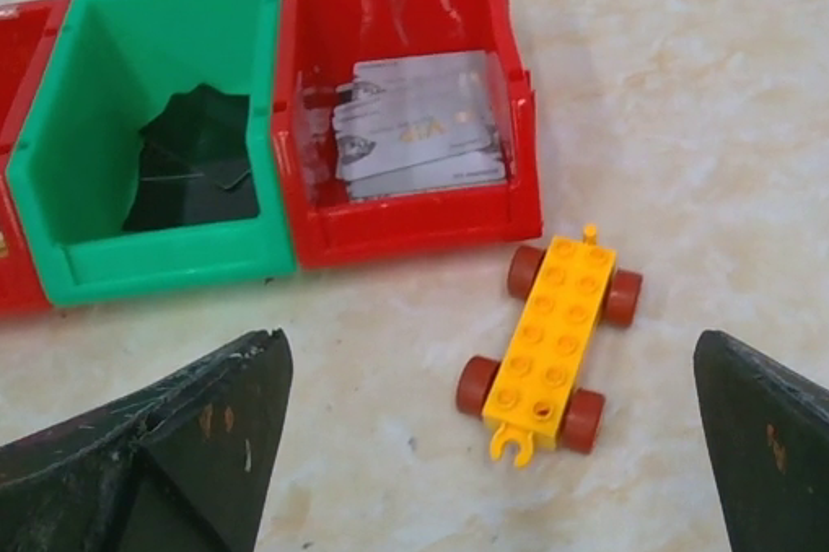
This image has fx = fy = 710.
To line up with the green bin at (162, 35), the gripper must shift left.
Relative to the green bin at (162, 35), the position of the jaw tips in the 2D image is lower.
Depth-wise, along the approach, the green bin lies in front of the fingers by 286 mm.
